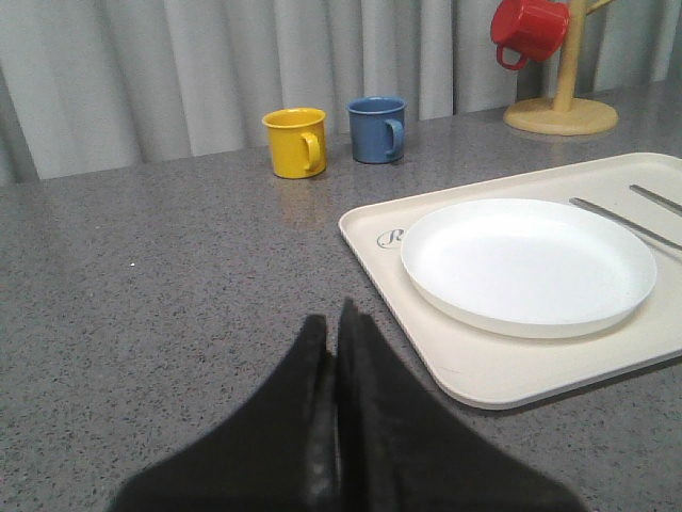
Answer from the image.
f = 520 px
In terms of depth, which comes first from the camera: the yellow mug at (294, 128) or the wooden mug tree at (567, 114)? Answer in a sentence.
Out of the yellow mug at (294, 128) and the wooden mug tree at (567, 114), closest to the camera is the yellow mug.
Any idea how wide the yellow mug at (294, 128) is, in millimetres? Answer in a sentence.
The width across the yellow mug at (294, 128) works out to 66 mm.
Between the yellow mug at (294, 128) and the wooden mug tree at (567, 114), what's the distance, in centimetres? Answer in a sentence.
The 3D distance between the yellow mug at (294, 128) and the wooden mug tree at (567, 114) comes to 40 cm.
